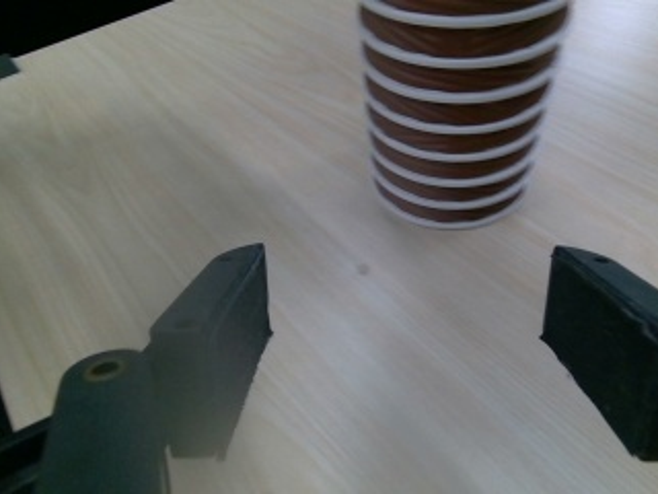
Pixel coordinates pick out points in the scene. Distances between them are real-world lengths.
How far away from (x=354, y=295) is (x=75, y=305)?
135 mm

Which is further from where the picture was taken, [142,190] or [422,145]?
[142,190]

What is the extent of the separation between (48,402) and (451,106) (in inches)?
7.97

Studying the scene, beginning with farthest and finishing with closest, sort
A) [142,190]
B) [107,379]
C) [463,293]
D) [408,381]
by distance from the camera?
[142,190], [463,293], [408,381], [107,379]

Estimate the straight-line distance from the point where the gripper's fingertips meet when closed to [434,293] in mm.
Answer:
93

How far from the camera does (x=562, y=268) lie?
0.301 feet

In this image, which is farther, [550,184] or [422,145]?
[550,184]

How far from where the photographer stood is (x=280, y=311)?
20.5 centimetres

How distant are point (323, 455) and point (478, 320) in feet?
0.271

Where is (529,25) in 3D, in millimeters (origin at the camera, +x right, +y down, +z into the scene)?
(70, -78, 150)

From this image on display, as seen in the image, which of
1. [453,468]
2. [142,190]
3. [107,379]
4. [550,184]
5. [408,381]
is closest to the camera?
[107,379]

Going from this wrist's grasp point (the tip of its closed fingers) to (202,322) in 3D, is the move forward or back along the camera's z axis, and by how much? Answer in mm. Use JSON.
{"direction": "back", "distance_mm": 39}

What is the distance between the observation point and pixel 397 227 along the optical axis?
0.228 meters

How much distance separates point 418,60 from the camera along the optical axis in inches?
6.41

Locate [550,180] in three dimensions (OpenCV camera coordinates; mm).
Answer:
(121, -37, 234)

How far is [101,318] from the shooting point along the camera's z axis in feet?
0.714

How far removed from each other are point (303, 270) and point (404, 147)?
7.5cm

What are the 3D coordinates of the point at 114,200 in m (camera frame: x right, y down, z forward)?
(-0.125, -0.027, 0.273)

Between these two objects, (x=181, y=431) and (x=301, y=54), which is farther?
(x=301, y=54)

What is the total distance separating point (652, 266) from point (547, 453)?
0.104 meters

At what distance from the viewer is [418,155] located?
0.637 feet

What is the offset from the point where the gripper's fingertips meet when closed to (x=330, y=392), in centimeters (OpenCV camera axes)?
(-1.8, 5.0, 6.5)

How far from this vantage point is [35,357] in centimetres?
20.8

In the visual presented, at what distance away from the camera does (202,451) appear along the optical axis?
2.97 inches

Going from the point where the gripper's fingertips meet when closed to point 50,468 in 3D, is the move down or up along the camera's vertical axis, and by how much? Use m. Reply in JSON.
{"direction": "down", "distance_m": 0.017}

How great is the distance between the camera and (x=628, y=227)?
20.6 centimetres

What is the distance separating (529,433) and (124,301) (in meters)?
0.186
